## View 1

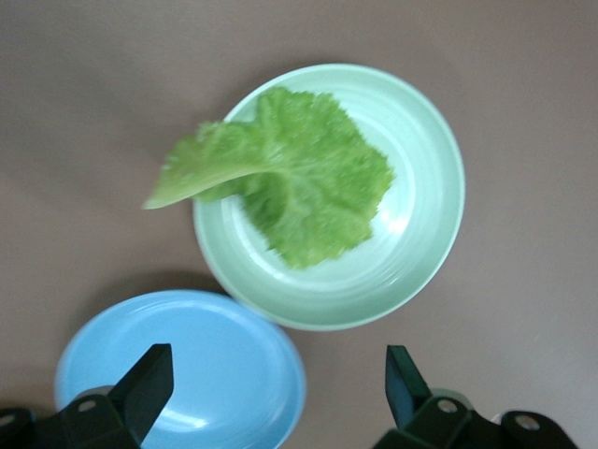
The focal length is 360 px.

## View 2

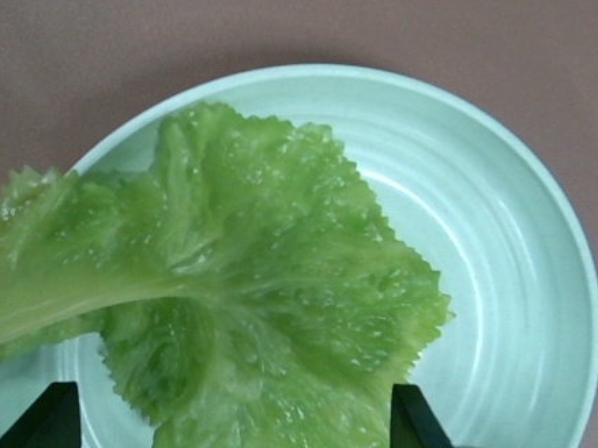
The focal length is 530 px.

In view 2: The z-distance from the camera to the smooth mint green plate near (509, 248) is 0.185 meters.
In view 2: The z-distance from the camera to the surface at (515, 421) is 0.199 meters.
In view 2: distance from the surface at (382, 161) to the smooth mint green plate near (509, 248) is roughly 0.055 meters
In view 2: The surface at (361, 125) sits 0.165 meters from the camera.
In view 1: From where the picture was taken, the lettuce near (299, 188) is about 0.258 meters away.
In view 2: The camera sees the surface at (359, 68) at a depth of 0.145 meters.
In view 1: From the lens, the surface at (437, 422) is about 0.099 meters away.
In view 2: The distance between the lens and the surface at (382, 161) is 0.173 meters.
